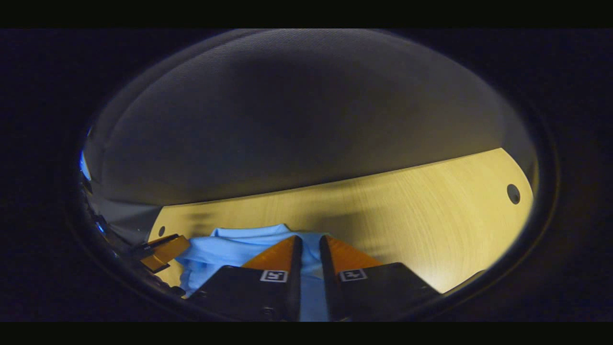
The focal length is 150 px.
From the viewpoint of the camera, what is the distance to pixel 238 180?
9.56 inches

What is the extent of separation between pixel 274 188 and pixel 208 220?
8.77 inches

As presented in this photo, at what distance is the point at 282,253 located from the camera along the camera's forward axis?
0.10 m

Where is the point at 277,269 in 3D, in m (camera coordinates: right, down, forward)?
(-0.020, 0.066, 0.080)

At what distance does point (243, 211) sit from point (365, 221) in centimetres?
23.8

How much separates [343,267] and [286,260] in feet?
0.14

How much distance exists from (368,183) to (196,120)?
0.27m

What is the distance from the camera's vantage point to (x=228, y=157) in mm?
180

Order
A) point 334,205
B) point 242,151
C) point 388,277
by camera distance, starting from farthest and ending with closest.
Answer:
point 334,205, point 242,151, point 388,277

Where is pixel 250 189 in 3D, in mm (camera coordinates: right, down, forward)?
(-113, 12, 278)

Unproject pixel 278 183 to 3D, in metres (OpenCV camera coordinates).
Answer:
(-0.052, -0.001, 0.261)

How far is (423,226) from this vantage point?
0.473ft

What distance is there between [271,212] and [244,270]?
0.19 m

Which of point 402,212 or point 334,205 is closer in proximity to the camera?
point 402,212

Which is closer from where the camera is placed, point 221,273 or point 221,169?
point 221,273

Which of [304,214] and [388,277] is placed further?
[304,214]

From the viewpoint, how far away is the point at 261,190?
0.942 feet

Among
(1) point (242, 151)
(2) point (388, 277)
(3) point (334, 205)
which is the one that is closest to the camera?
(2) point (388, 277)

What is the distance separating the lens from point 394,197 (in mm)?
196

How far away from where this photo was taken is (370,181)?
235mm

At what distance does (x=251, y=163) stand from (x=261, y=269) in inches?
6.48

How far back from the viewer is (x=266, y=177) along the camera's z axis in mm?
239

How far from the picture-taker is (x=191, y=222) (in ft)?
1.04
